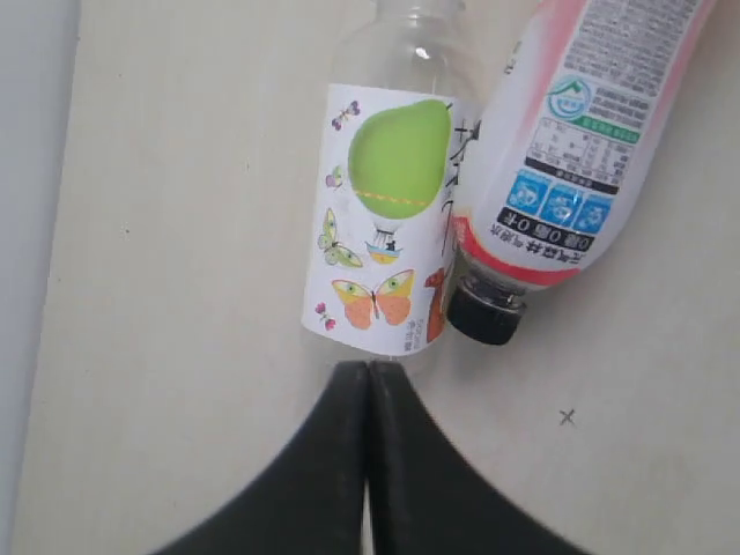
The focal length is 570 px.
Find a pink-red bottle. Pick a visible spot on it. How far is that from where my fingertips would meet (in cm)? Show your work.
Where the fingertips would meet: pixel (375, 403), depth ≈ 12.0 cm
Pink-red bottle: pixel (567, 152), depth ≈ 19.2 cm
Ahead = object depth − fingertip depth = 19.2 − 12.0 = 7.2 cm
Right of the fingertips ≈ 6.5 cm
Down from the fingertips ≈ -6.5 cm
Distance = √(ahead² + right² + down²) = √(7.2² + 6.5² + (-6.5)²) = 11.7 cm
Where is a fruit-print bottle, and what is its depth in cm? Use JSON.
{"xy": [387, 231], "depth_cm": 23.2}
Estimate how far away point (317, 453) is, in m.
0.081
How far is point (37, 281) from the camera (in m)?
0.459
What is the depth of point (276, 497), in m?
0.069
